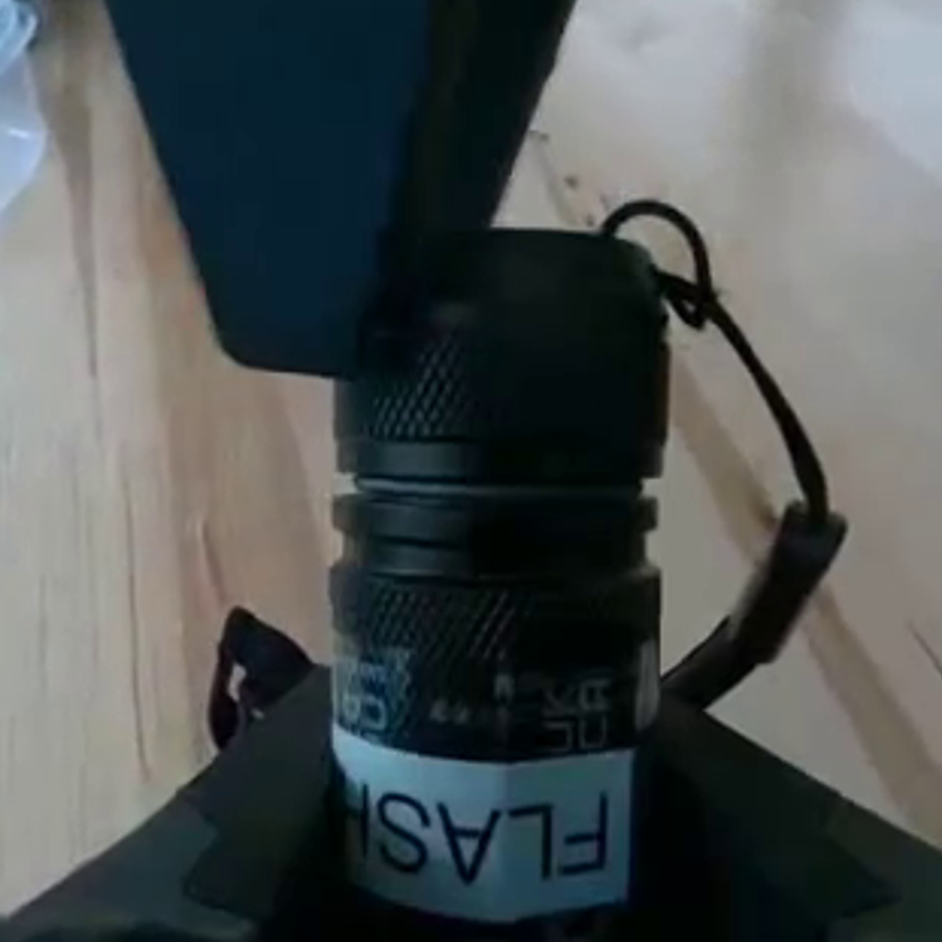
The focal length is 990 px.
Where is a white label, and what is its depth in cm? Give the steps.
Location: (486, 843)
Endpoints: (346, 821), (627, 842)
Apparent size = √((627 − 346)² + (842 − 821)²) = 282 px
Actual size ≈ 2.2 cm
Depth = focal length × actual size / apparent size = 990 × 2.2 / 282 = 7.7 cm
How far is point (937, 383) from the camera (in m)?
0.209
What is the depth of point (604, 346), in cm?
7.3
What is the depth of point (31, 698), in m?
0.184
